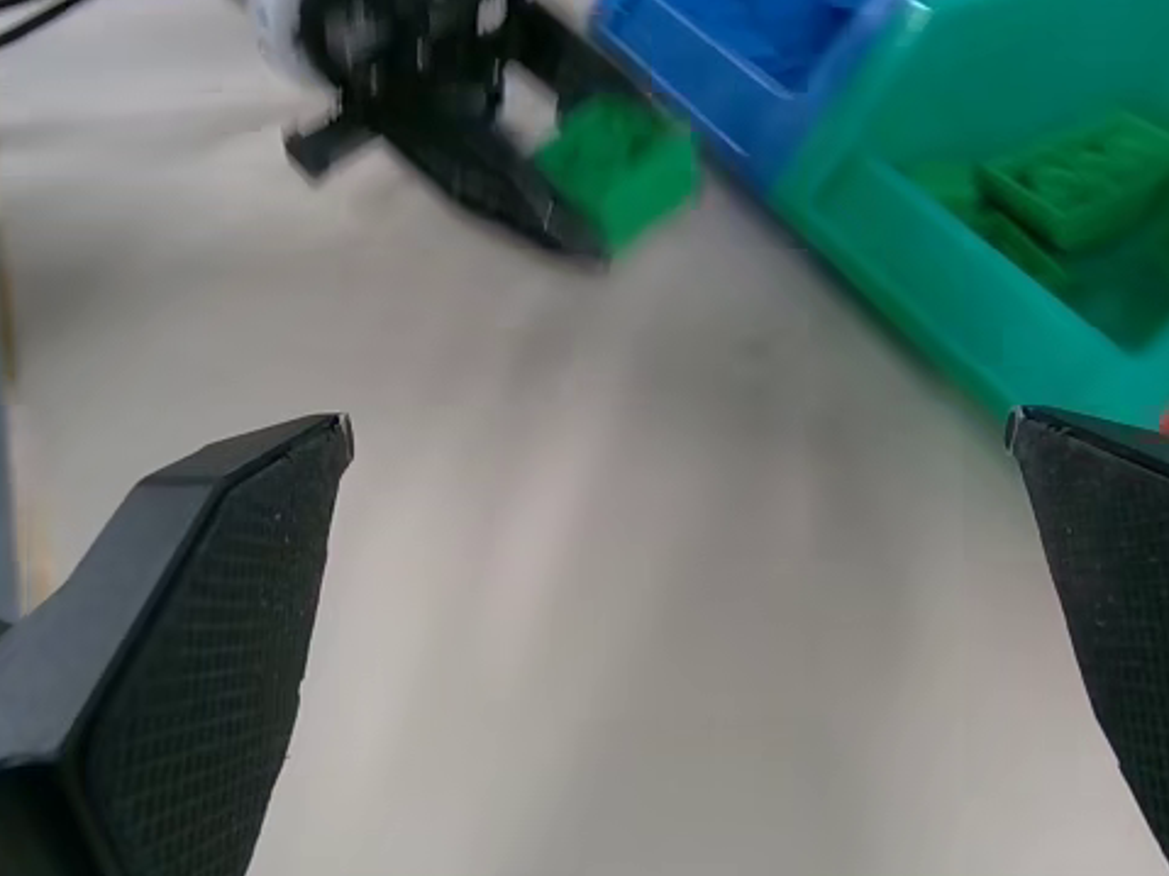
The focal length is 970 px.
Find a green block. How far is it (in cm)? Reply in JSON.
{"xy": [616, 159], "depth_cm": 24.6}
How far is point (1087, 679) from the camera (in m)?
0.09
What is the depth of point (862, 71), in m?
0.25
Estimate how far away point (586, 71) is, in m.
0.27
